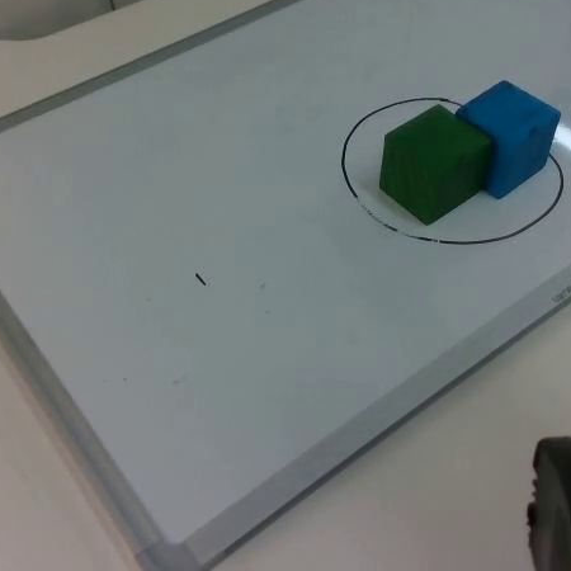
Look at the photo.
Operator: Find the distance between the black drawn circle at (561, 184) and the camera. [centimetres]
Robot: Roughly 54.9 centimetres from the viewpoint.
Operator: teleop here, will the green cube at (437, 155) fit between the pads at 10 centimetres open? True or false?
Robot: true
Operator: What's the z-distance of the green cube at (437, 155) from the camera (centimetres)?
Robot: 50.0 centimetres or so.
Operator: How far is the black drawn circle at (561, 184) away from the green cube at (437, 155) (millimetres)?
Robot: The distance is about 110 millimetres.
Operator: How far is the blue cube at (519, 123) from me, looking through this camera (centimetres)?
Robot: 51.5 centimetres, roughly.
